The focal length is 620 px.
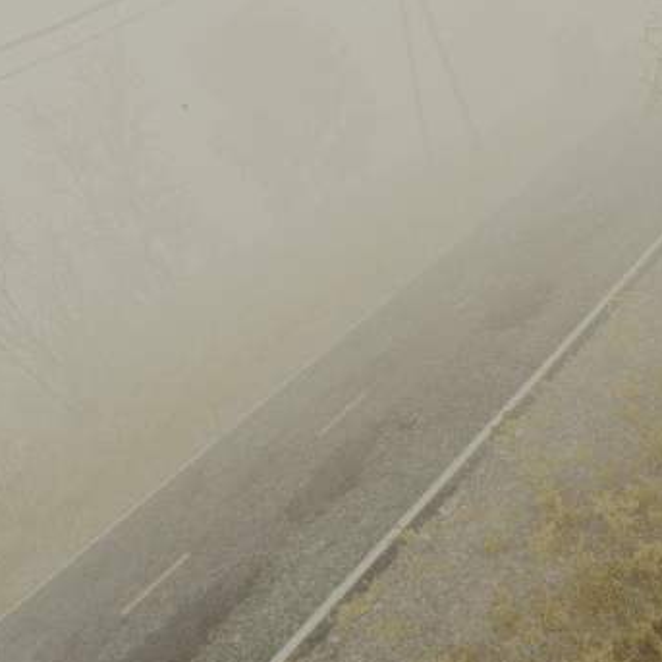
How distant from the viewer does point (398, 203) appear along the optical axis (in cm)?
2875

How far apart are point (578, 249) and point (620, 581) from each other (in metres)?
10.5

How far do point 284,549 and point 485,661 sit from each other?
4086 mm

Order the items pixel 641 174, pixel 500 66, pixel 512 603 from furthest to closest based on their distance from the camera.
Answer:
pixel 500 66, pixel 641 174, pixel 512 603

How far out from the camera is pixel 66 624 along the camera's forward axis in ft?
34.7

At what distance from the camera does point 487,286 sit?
1582 centimetres

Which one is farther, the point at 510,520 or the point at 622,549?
the point at 510,520

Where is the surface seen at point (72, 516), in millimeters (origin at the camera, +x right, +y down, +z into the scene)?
(-6658, 4815, 15299)

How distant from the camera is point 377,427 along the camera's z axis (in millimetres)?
11976

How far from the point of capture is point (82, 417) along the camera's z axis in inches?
866

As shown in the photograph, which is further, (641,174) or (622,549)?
(641,174)

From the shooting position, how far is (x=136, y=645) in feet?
30.0

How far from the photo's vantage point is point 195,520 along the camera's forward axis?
1188 cm

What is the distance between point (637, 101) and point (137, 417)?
22439 mm

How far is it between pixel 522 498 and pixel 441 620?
2305 mm

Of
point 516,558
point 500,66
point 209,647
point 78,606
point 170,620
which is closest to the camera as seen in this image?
point 516,558

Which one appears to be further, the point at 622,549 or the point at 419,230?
the point at 419,230

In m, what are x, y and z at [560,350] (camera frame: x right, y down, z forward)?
(4.33, 0.44, 11.74)

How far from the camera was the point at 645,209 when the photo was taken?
15.8m

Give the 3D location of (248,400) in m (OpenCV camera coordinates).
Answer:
(-2.33, 2.04, 17.17)

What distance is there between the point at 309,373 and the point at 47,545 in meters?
7.86

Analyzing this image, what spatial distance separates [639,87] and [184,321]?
22.0 metres

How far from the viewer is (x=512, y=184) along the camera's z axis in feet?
80.5
